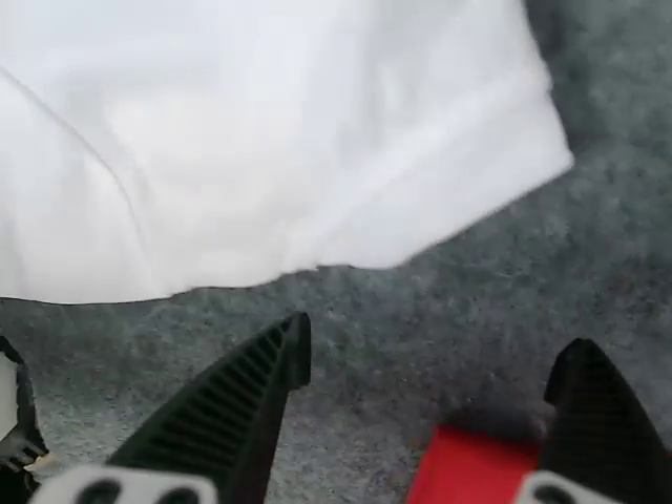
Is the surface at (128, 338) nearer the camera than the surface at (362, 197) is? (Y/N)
N.
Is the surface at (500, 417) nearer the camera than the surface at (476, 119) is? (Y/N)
N.
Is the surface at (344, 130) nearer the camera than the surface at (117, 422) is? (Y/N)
Y.
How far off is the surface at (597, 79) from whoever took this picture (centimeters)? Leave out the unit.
13.6
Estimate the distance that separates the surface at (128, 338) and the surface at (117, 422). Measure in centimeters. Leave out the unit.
5.3
